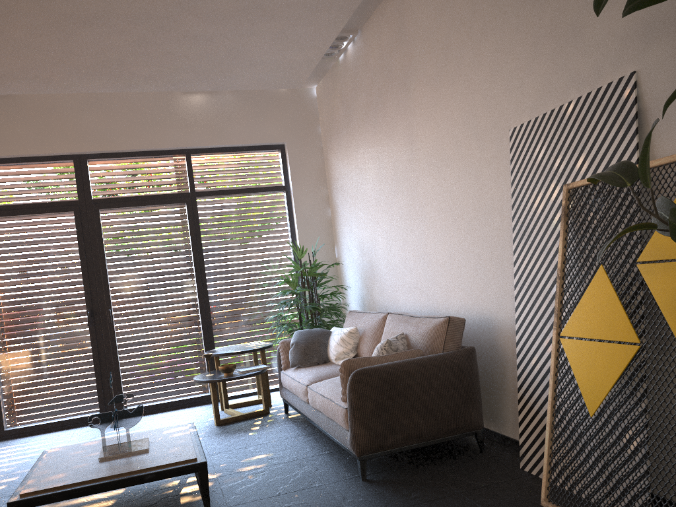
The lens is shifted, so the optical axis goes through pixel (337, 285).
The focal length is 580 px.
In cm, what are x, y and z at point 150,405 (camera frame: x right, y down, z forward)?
(-208, 132, 648)

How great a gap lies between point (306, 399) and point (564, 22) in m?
3.15

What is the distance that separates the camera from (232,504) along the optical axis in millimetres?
3480

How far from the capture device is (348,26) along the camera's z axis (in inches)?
213

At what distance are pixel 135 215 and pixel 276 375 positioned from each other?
246 cm

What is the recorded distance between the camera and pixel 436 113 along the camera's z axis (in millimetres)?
4332

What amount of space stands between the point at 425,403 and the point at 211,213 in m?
4.04

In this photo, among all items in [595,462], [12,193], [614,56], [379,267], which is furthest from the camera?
[12,193]

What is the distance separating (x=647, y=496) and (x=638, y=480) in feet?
0.23

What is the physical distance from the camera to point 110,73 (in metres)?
5.51

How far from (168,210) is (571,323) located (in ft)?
16.4

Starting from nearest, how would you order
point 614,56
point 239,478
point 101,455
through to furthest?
point 614,56 < point 101,455 < point 239,478

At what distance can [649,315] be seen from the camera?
269 cm

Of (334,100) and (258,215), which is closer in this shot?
(334,100)

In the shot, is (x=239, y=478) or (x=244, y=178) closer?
(x=239, y=478)

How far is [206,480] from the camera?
341 cm

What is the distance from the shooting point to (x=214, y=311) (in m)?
6.79

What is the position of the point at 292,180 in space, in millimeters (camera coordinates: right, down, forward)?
(-535, -1244, 6920)

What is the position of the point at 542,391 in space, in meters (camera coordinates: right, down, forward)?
(1.14, 0.59, 3.26)

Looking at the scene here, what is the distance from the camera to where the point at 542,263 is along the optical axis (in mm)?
3237

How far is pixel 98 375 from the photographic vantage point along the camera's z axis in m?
6.32

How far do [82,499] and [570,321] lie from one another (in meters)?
3.27

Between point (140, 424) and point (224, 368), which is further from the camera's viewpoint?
point (140, 424)
